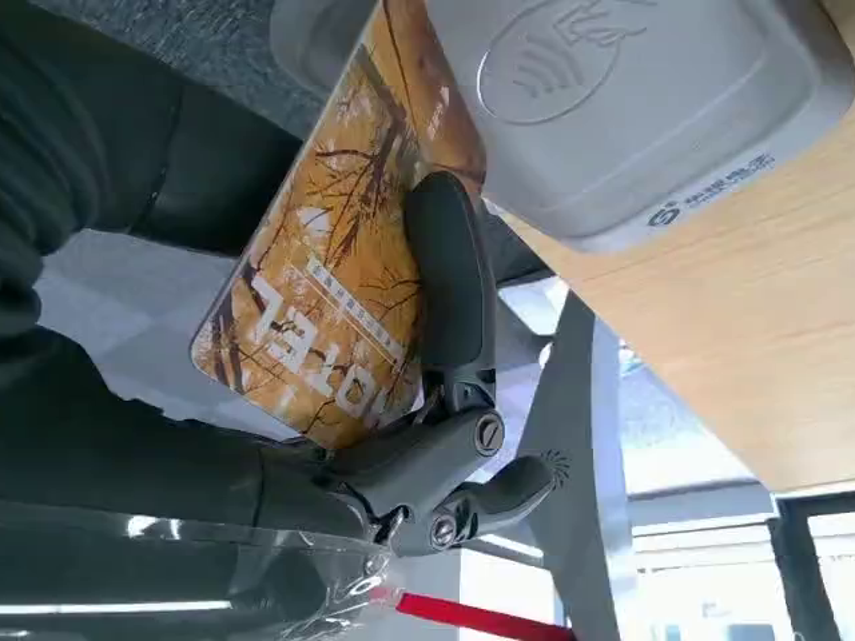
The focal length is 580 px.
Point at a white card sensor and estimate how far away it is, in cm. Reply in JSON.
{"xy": [625, 95], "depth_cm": 12.6}
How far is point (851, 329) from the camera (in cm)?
27.4
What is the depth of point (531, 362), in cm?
200.6
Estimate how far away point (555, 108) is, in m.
0.129
